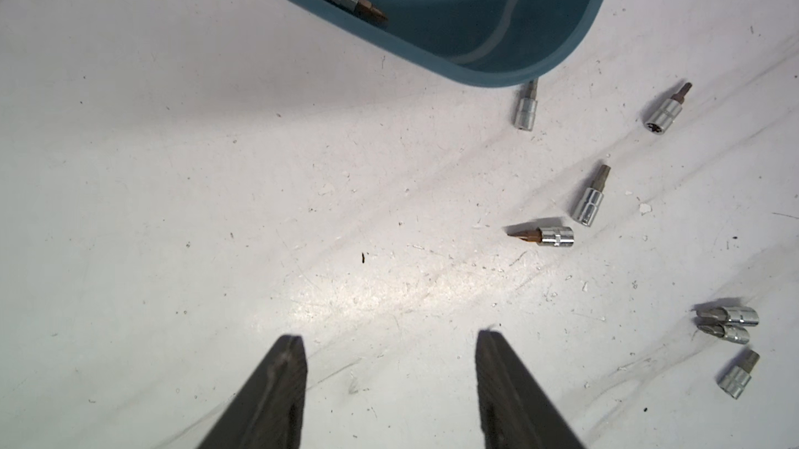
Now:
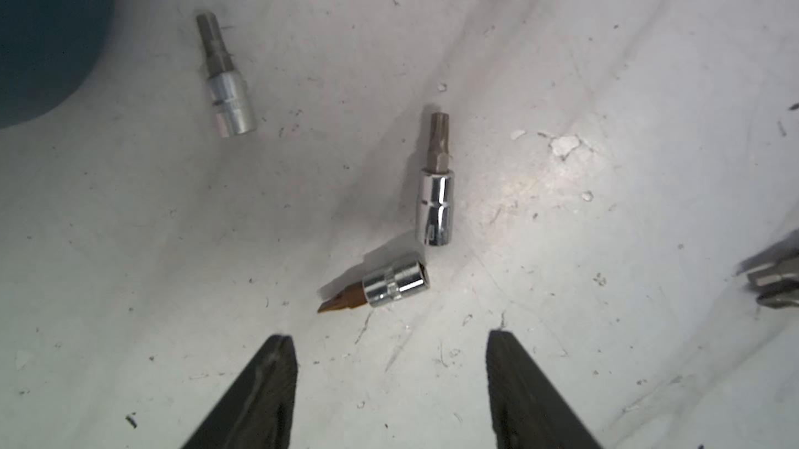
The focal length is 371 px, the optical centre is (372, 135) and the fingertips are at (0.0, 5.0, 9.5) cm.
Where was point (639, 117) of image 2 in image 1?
[677, 211]
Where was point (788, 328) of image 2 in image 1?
[705, 349]
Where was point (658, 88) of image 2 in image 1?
[688, 201]
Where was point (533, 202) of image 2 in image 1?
[622, 229]
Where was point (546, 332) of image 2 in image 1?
[601, 303]
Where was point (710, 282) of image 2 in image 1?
[679, 309]
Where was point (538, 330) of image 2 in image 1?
[598, 300]
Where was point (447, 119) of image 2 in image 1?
[609, 169]
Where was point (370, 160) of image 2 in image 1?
[563, 172]
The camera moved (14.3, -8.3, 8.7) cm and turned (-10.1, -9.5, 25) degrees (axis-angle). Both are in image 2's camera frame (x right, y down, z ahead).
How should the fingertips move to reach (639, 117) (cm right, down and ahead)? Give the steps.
Same point in image 1: (677, 211)
Lens distortion: small
Corrected for the turn = (677, 211) rotated by (10.1, 9.5, -25) degrees = (791, -22)
Disparity in x = 791 - 639 = 152 px
Pixels from centre = 791 - 372 = 419 px
Depth = (focal length × move right - pixels from centre × move ahead) / disparity = (371 × 14.3 - 419 × 8.7) / 152 = (5305.3 - 3645.3) / 152 = 1660 / 152 = 10.9 cm
Right of the camera = (x - centre x) × depth / focal length = (639 - 372) × 10.9 / 371 = 7.8 cm
Down from the camera = (y - centre y) × depth / focal length = (117 - 135) × 10.9 / 371 = -0.5 cm
From the fingertips = (right, down, depth) - fingertips = (7.8, -0.5, 10.9) - (0.0, 5.0, 9.5) = (7.8, -5.5, 1.4) cm
Would the fingertips close on that exact spot? no
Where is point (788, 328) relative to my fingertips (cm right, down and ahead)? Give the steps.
Same point in image 1: (705, 349)
Lens distortion: small
Corrected for the turn = (705, 349) rotated by (10.1, 9.5, -25) degrees = (871, 112)
Disparity in y = 112 - 328 = -216 px
Pixels from centre = 112 - 135 = -23 px
Depth = (focal length × move down - pixels from centre × move ahead) / disparity = (371 × (-8.3) - (-23) × 8.7) / (-216) = (-3079.3 - (-200.1)) / (-216) = -2879.2 / (-216) = 13.3 cm
Right of the camera ≈ 15.0 cm
Down from the camera ≈ 6.5 cm
From the fingertips = (right, down, depth) - fingertips = (15.0, 6.5, 13.3) - (0.0, 5.0, 9.5) = (15.0, 1.5, 3.8) cm
Would the fingertips close on that exact spot? no
